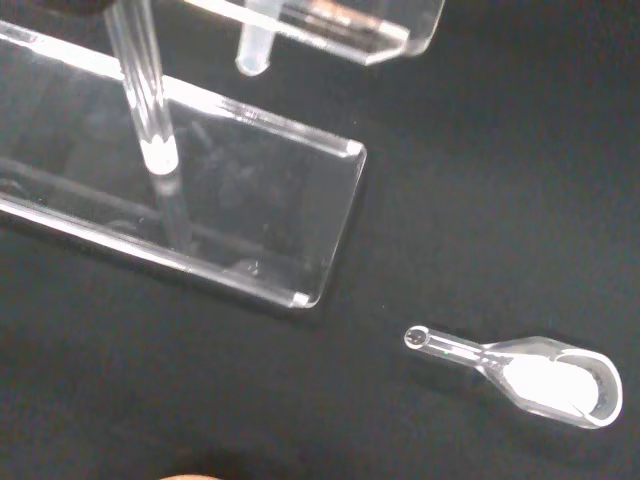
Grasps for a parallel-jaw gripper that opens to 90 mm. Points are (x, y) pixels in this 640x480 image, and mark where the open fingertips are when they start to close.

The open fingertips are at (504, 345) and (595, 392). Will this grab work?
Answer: No

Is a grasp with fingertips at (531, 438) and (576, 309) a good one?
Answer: Yes

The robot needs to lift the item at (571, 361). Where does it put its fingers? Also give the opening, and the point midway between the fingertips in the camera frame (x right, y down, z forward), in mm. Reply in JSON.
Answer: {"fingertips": [[534, 415], [564, 325]], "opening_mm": 50, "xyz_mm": [113, 64, 305]}

